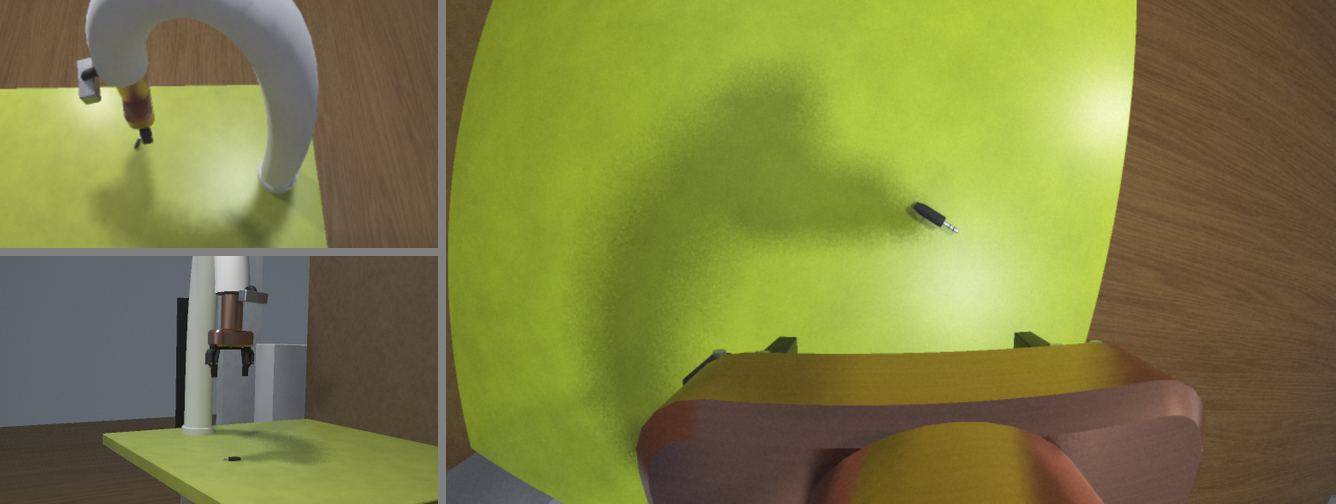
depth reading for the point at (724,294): 331 millimeters.
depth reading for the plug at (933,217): 319 millimeters.
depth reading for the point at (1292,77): 922 millimeters.
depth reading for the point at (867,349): 338 millimeters.
